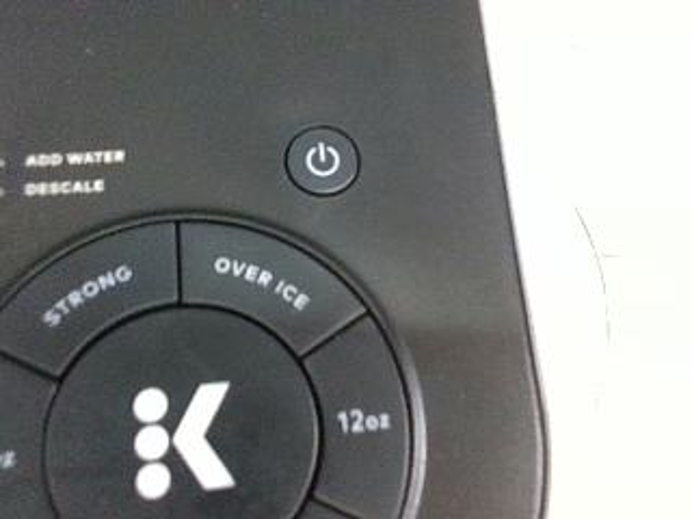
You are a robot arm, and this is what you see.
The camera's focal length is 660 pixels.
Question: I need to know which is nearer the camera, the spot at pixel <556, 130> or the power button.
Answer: Closer: the power button

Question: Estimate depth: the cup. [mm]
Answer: No cup in view, so I can't say.

